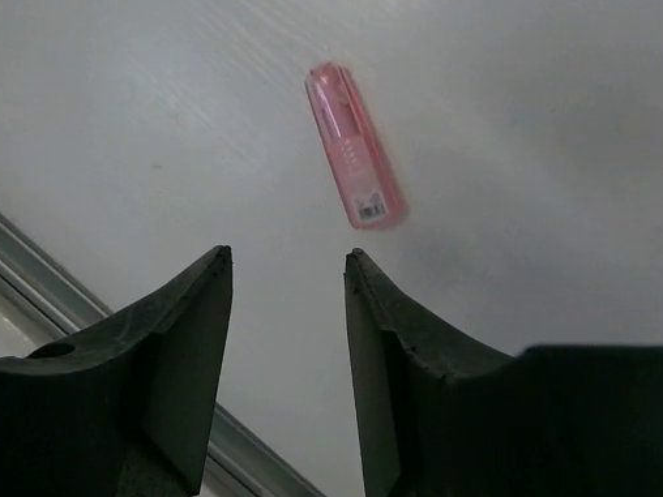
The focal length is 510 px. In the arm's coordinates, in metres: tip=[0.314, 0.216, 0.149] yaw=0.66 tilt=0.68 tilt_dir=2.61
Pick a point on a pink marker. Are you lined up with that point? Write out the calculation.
Pink marker: at (368, 191)
Where the gripper would land, going straight down: (361, 179)
Offset right in the picture ≈ 0.004 m
Offset up in the picture ≈ -0.006 m
Picture right, in the arm's axes = (cos(yaw), sin(yaw)) = (cos(0.66), sin(0.66)) = (0.790, 0.613)
Picture up, in the arm's axes = (-sin(yaw), cos(yaw)) = (-0.613, 0.790)
Move = offset right × picture right + offset up × picture up = 0.004 × (0.790, 0.613) + (-0.006) × (-0.613, 0.790) = (0.007, -0.002) m
Goal = tip + move = (0.314, 0.216) + (0.007, -0.002) = (0.321, 0.214) m
Length of the move = √(0.007² + (-0.002)²) = 0.007 m
Lined up (within 0.02 m)? 0.007 < 0.02, so yes
